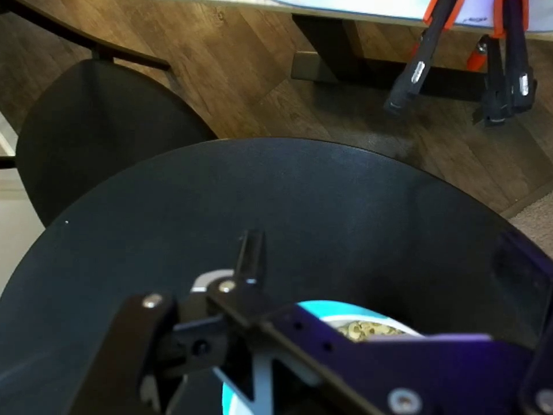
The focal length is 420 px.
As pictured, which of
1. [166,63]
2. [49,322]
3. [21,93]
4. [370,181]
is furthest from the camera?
[21,93]

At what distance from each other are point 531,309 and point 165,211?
0.569 metres

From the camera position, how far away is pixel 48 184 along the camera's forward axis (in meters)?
1.027

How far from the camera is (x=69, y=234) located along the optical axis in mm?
689

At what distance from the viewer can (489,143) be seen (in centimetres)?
121.9

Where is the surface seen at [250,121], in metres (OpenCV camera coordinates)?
(-0.085, -0.283, 1.403)

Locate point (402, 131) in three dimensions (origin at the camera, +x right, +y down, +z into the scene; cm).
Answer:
(39.0, -23.5, 127.9)

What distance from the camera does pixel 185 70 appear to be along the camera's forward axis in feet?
4.719

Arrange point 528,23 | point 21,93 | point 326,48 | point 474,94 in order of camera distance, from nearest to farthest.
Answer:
1. point 528,23
2. point 326,48
3. point 474,94
4. point 21,93

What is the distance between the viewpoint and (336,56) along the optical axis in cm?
93.4

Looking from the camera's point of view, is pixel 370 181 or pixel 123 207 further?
pixel 123 207

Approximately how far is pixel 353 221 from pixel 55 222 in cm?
47.1

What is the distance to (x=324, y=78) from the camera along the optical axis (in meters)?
1.287

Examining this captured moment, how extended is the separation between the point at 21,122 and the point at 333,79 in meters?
1.174

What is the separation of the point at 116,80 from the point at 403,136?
2.673 ft

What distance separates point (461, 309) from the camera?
54.4 centimetres

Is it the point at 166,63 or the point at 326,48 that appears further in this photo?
the point at 166,63

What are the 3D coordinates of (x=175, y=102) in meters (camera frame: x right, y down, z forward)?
(-0.216, -0.226, 0.930)

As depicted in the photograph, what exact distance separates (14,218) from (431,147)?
1.275m

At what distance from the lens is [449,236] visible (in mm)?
538

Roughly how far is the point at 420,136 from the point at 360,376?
4.230ft

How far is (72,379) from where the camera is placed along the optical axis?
2.367 feet
